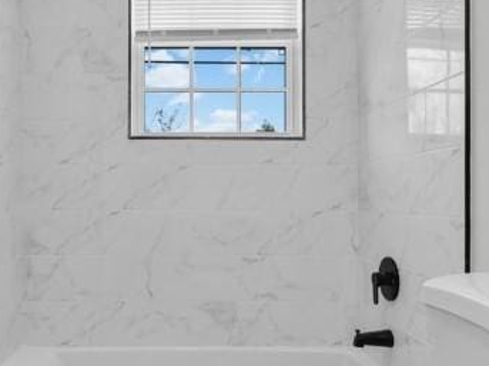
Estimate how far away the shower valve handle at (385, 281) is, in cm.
230.9
